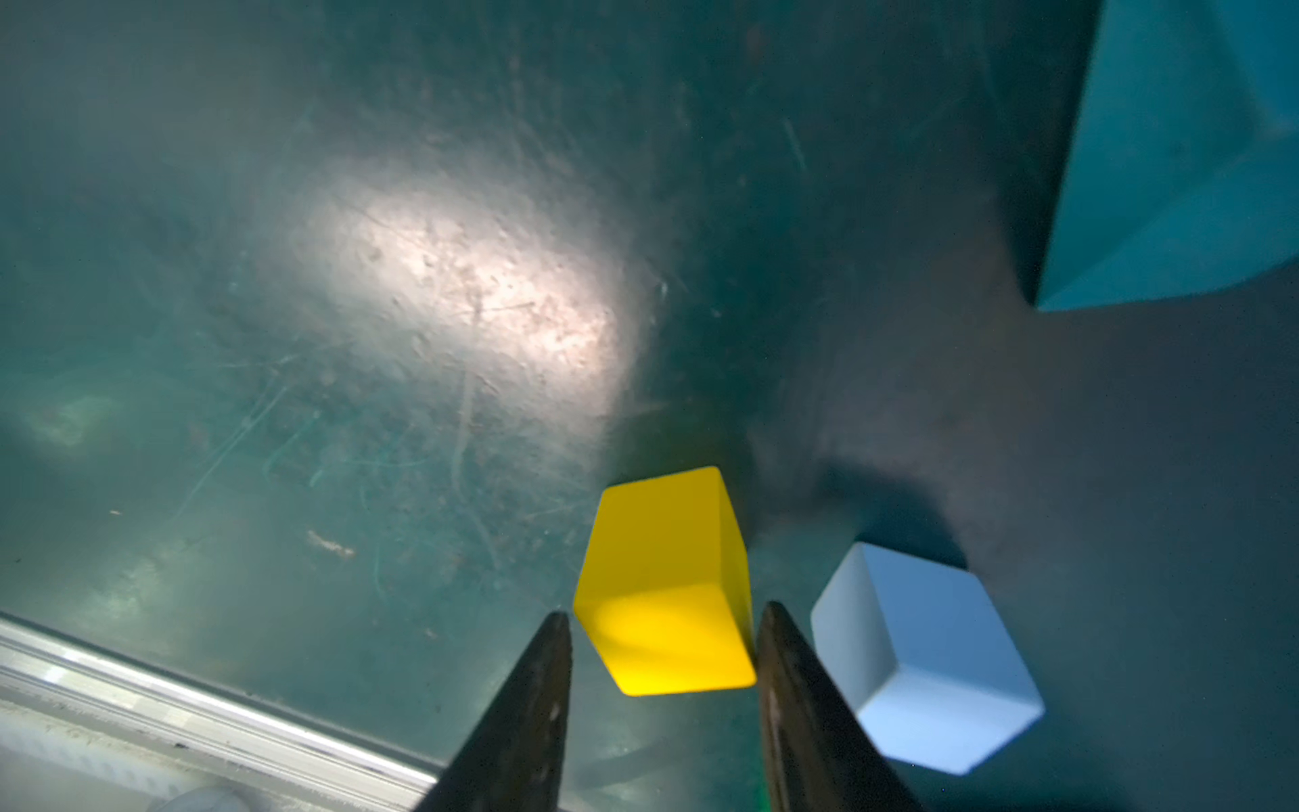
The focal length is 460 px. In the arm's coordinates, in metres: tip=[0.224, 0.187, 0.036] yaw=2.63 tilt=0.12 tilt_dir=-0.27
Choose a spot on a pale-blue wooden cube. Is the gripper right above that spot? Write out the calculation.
Pale-blue wooden cube: pixel (921, 653)
Going straight down, the gripper lands at: (649, 632)
Error right in the picture: about 0.054 m
Error up in the picture: about 0.000 m
Picture right, in the arm's axes = (cos(yaw), sin(yaw)) = (cos(2.63), sin(2.63)) = (-0.872, 0.490)
Picture up, in the arm's axes = (-sin(yaw), cos(yaw)) = (-0.490, -0.872)
Move = error right * picture right + error up * picture up = 0.054 * (-0.872, 0.490) + 0.000 * (-0.490, -0.872) = (-0.047, 0.026) m
Goal = tip + move = (0.224, 0.187) + (-0.047, 0.026) = (0.177, 0.213) m
Length of the move = sqrt((-0.047)^2 + 0.026^2) = 0.054 m
Lined up (within 0.02 m)? 0.054 >= 0.02, so no
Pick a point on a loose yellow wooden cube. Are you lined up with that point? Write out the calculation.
Loose yellow wooden cube: pixel (664, 584)
Going straight down, the gripper lands at: (649, 632)
Error right in the picture: about 0.003 m
Error up in the picture: about 0.017 m
Picture right, in the arm's axes = (cos(yaw), sin(yaw)) = (cos(2.63), sin(2.63)) = (-0.872, 0.490)
Picture up, in the arm's axes = (-sin(yaw), cos(yaw)) = (-0.490, -0.872)
Move = error right * picture right + error up * picture up = 0.003 * (-0.872, 0.490) + 0.017 * (-0.490, -0.872) = (-0.011, -0.013) m
Goal = tip + move = (0.224, 0.187) + (-0.011, -0.013) = (0.213, 0.174) m
Length of the move = sqrt((-0.011)^2 + (-0.013)^2) = 0.017 m
Lined up (within 0.02 m)? 0.017 < 0.02, so yes
